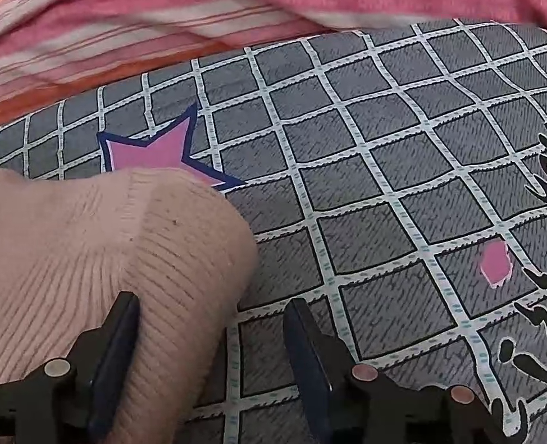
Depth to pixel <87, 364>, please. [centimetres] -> 7.3 cm
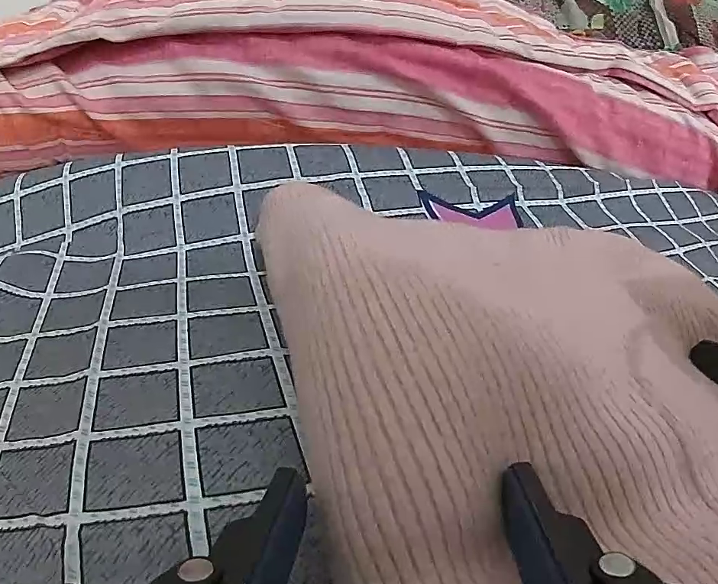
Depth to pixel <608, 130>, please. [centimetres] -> 40.9 cm
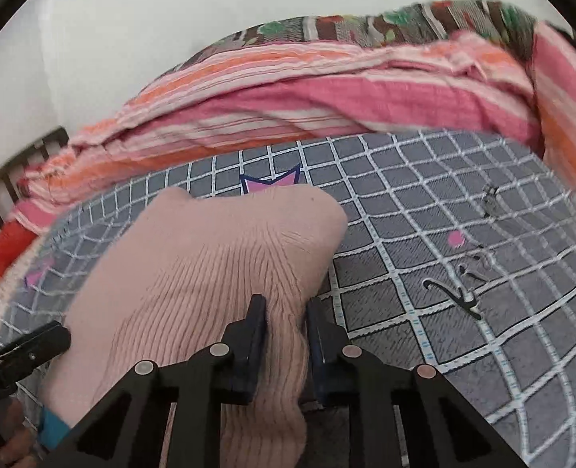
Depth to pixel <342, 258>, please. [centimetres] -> 18.9 cm
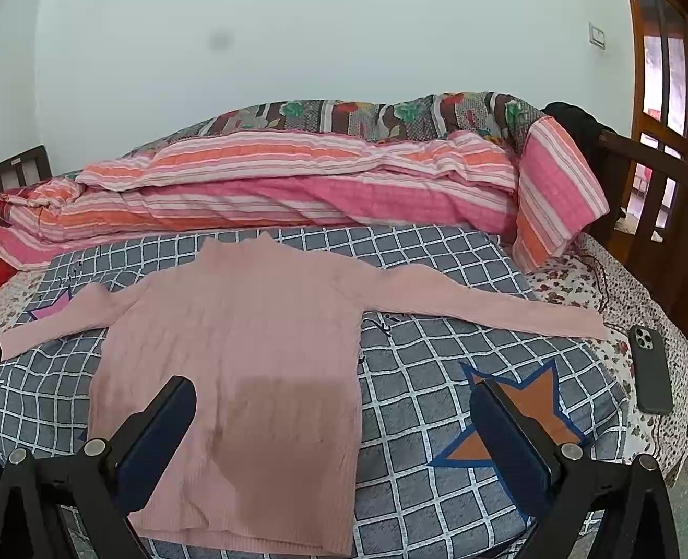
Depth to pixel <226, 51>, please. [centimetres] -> 68.7 cm
